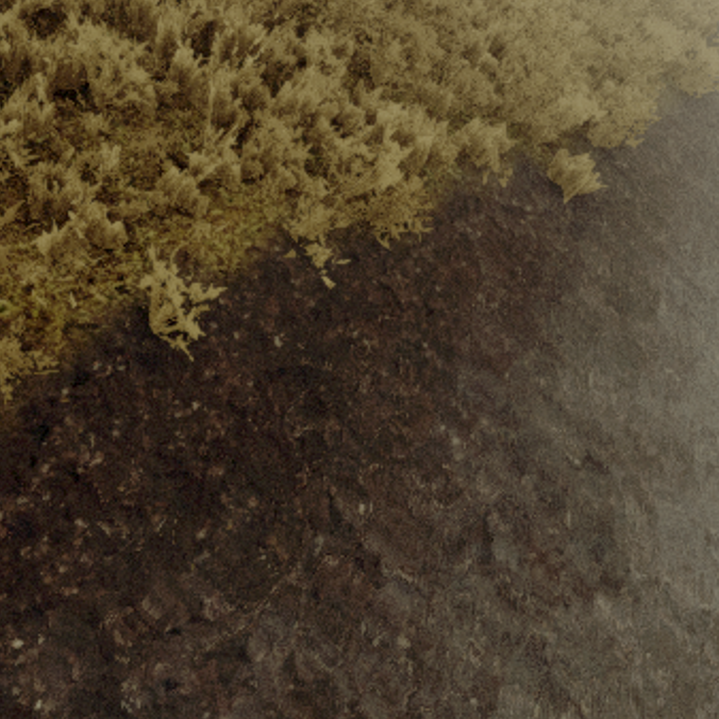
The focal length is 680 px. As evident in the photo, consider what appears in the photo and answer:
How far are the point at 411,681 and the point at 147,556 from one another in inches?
63.3

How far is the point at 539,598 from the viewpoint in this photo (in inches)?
184

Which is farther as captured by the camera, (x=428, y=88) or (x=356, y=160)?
(x=428, y=88)

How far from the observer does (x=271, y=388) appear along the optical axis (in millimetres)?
4335

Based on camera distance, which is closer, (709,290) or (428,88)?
(428,88)

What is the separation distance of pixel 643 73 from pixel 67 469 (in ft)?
25.9

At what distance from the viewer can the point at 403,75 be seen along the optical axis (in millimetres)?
5720

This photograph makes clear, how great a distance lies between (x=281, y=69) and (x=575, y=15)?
14.5 feet

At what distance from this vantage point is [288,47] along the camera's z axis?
5.24 meters

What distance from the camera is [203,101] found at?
4.72 meters

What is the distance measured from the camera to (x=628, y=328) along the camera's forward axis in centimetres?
610

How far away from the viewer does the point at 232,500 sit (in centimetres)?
402

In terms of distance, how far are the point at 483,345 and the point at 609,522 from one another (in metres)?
1.62

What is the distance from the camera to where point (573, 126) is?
6562 mm

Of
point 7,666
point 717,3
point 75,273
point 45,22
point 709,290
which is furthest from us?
point 717,3

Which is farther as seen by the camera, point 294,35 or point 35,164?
point 294,35

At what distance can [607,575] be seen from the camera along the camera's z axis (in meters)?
4.97

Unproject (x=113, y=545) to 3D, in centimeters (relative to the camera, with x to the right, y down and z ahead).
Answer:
(-116, 86, 371)

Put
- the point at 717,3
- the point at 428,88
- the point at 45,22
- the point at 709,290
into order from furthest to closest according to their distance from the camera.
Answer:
1. the point at 717,3
2. the point at 709,290
3. the point at 428,88
4. the point at 45,22

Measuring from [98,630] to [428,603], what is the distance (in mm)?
1777

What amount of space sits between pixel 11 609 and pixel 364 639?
1.73 meters

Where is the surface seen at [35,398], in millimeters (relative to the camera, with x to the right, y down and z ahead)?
(-1591, 154, 3765)

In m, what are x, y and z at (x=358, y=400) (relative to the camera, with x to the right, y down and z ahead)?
(0.02, 0.24, 4.57)
